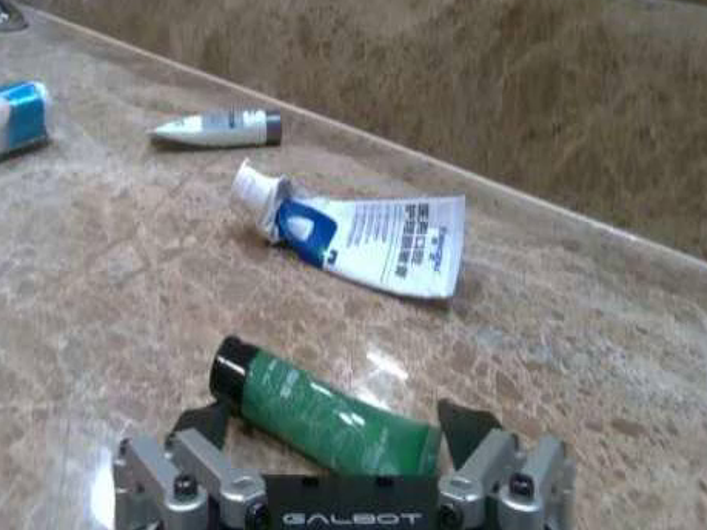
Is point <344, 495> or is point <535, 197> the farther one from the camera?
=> point <535, 197>
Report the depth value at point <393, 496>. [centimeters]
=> 13.7
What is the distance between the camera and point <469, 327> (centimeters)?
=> 29.5
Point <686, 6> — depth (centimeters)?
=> 33.3
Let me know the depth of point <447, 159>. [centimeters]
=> 44.0
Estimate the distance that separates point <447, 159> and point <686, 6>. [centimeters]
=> 17.6
